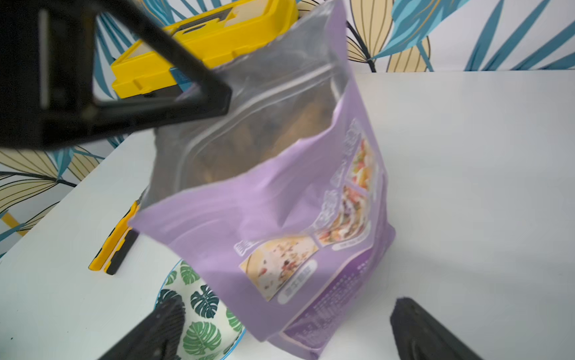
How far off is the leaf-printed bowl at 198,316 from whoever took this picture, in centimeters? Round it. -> Looks like 27 centimeters.
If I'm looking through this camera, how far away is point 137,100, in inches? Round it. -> Approximately 4 inches.
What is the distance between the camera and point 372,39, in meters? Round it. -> Looks like 0.46 meters.
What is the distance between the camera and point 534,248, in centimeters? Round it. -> About 23 centimeters.
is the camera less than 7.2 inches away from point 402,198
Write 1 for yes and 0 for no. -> 0
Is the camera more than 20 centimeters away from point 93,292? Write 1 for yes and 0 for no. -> 1
